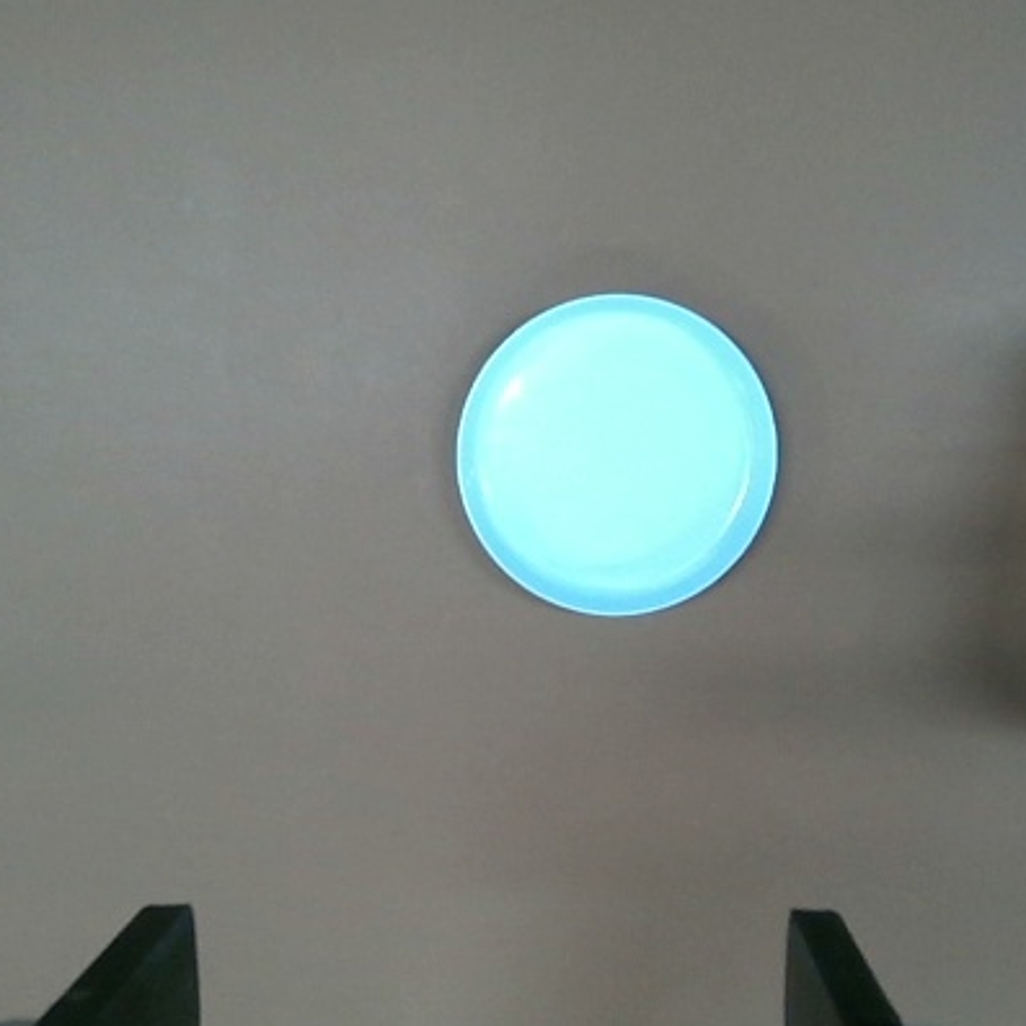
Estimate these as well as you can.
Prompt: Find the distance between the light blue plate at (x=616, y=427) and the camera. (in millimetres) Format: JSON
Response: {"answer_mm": 587}

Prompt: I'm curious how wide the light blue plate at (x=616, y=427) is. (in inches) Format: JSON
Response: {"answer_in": 7.3}

